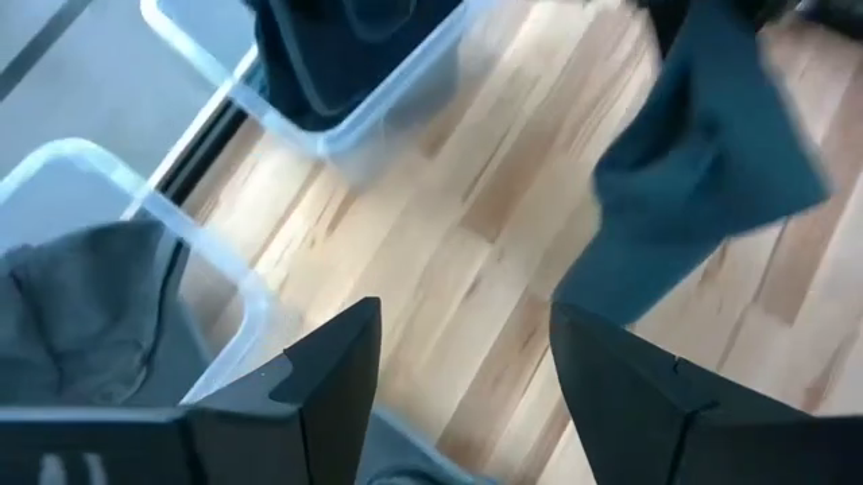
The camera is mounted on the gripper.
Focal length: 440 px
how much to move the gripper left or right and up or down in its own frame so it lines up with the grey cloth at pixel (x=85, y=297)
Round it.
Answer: 27 centimetres to the left / 9 centimetres down
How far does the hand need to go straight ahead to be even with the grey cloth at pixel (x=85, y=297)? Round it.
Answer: approximately 19 centimetres
